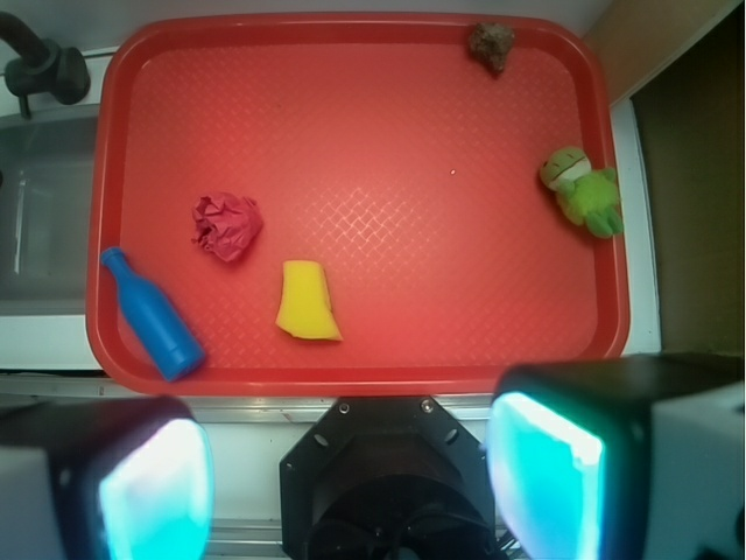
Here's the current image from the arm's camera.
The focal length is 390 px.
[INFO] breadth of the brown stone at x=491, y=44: 1.4 inches
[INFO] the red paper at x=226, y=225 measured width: 1.7 inches
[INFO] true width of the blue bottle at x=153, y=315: 1.2 inches
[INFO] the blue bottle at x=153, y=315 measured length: 4.3 inches
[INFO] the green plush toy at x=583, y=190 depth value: 10.9 inches
